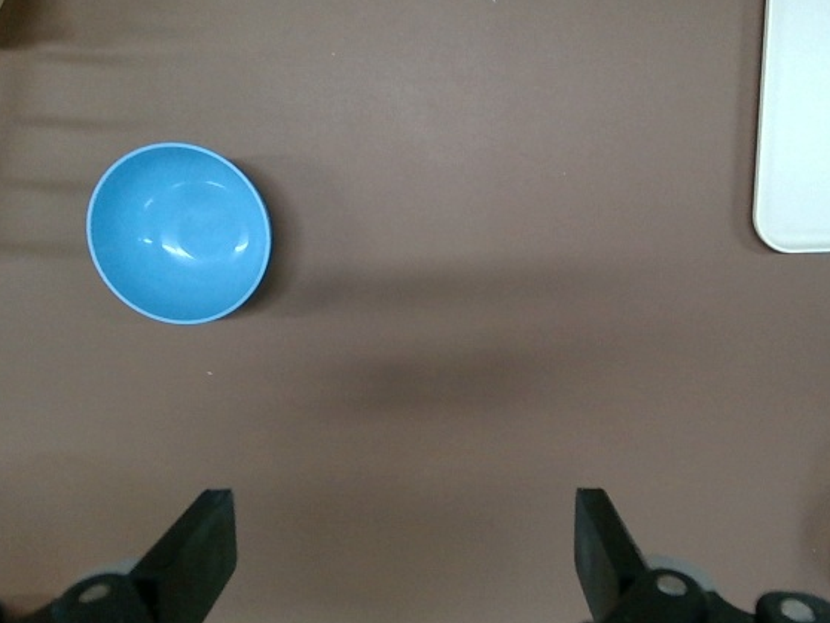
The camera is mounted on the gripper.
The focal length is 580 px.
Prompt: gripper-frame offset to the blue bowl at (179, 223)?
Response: 203 mm left, 84 mm up and 306 mm forward

